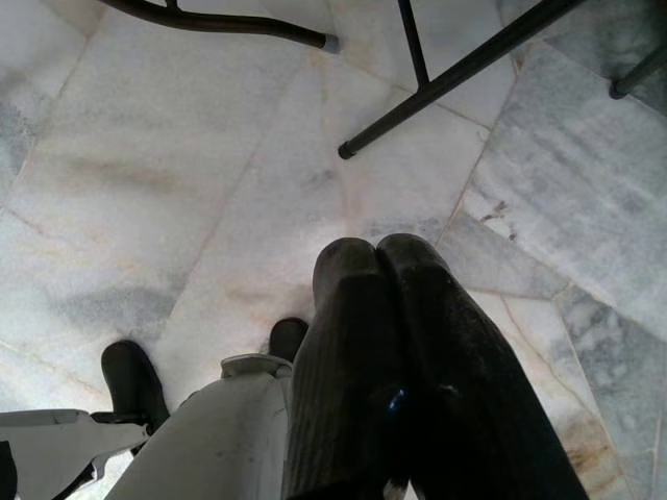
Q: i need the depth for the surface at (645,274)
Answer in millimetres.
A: 651
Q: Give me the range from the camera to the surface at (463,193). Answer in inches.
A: 25.7
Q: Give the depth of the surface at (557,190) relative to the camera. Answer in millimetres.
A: 655
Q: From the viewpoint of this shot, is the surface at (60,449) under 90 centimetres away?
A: Yes.
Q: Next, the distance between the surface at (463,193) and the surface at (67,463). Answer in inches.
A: 23.3
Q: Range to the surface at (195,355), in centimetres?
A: 64.1
